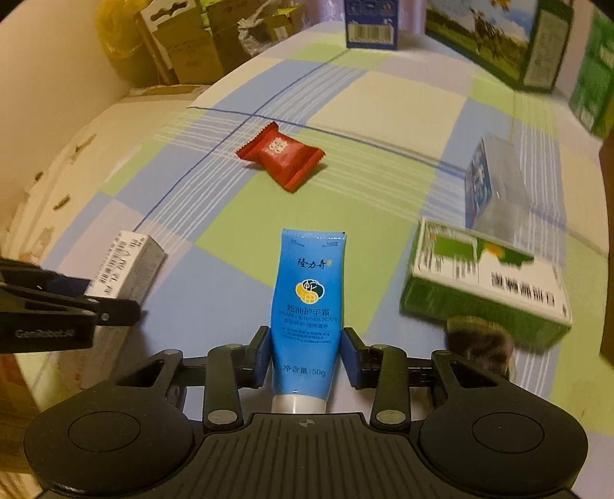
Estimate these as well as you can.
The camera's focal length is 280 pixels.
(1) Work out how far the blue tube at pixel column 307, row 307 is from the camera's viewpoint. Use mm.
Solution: 145 mm
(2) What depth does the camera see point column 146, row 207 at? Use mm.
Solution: 245 mm
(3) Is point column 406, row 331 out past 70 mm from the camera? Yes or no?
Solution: Yes
